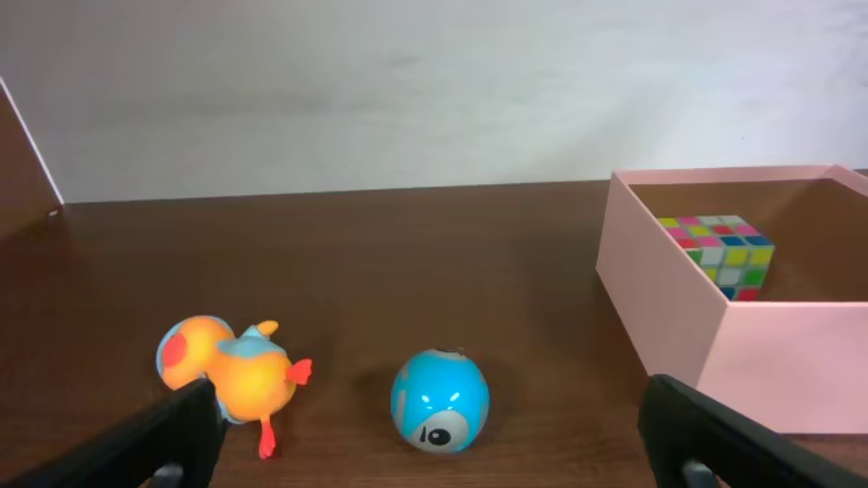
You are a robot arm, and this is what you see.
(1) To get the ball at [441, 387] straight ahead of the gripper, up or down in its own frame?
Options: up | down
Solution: down
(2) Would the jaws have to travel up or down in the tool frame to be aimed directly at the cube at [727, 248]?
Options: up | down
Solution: down
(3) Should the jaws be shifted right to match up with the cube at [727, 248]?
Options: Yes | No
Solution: Yes
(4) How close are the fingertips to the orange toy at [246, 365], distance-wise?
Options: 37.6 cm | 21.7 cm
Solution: 21.7 cm
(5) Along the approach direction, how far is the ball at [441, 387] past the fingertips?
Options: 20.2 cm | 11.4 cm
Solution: 11.4 cm
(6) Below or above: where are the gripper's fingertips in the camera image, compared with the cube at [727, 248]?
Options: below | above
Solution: below
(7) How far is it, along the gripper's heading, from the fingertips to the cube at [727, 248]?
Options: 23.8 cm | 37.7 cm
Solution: 23.8 cm
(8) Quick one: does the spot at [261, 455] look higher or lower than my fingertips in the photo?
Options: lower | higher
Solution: lower
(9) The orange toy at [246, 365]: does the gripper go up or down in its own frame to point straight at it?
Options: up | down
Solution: down
